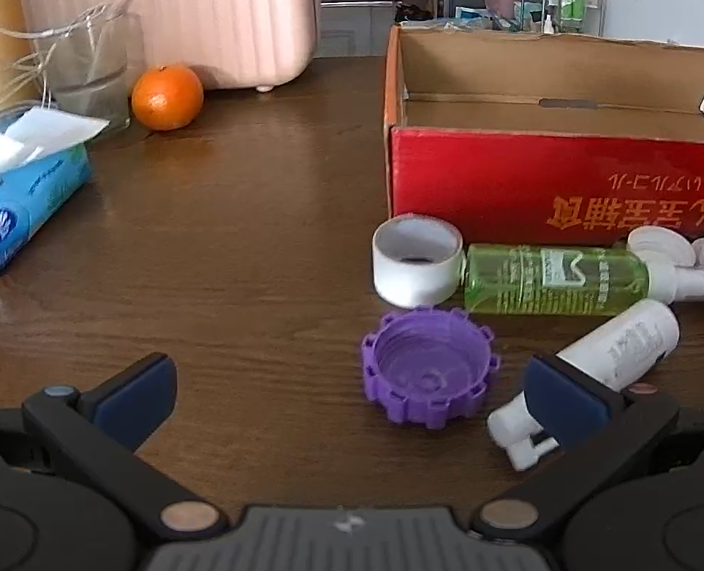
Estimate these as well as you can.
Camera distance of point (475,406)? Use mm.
201 mm
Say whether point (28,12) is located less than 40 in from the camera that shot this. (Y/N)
Y
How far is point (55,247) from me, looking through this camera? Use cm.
31.9 cm
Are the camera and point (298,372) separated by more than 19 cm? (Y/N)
Y
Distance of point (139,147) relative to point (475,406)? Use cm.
35.8 cm
